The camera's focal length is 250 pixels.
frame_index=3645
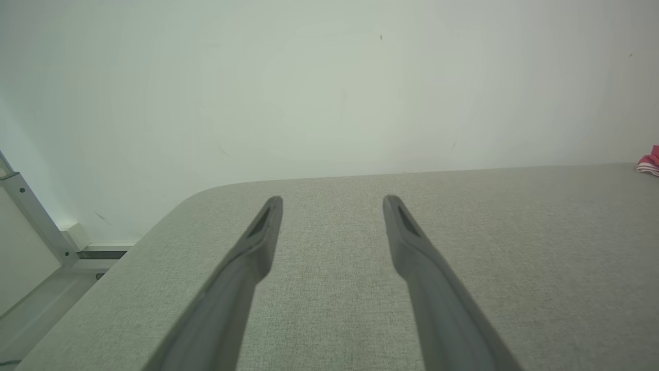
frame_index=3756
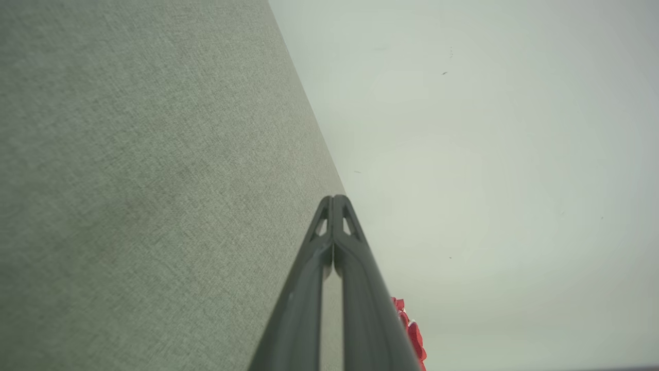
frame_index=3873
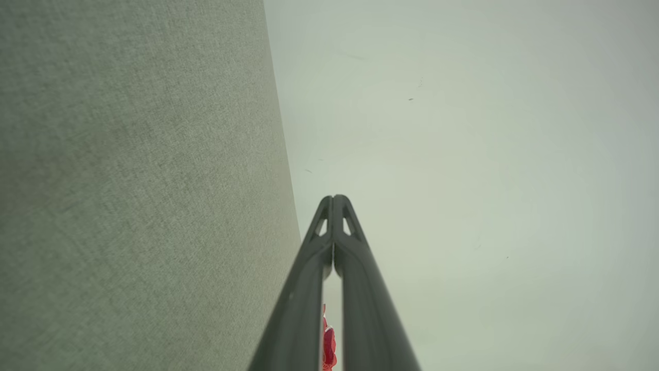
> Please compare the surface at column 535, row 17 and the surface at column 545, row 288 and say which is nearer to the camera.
surface at column 535, row 17
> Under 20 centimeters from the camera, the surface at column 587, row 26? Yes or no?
No
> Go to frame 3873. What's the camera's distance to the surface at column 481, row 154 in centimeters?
41.2
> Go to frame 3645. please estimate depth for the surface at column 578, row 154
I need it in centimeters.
61.9
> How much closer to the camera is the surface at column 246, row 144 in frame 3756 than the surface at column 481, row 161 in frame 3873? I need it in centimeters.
15.4
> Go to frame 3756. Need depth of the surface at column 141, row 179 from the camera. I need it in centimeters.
15.1
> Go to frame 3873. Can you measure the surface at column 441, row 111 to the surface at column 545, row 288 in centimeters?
42.7
